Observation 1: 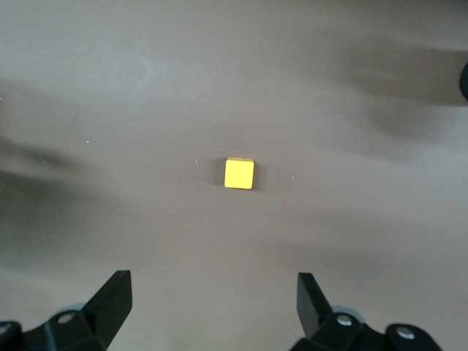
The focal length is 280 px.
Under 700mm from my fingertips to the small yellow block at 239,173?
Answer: Yes
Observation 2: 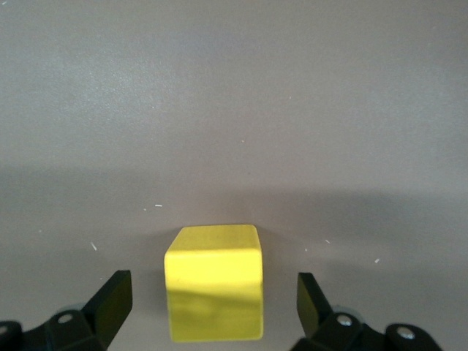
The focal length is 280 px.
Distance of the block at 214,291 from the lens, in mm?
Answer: 145mm.
